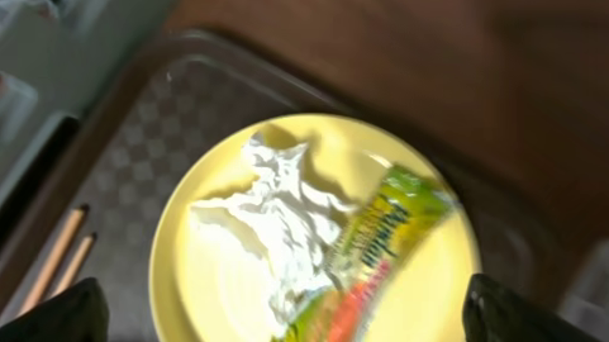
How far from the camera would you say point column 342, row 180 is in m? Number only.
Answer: 0.253
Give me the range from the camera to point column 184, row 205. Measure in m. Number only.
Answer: 0.241
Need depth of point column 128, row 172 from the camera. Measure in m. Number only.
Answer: 0.257
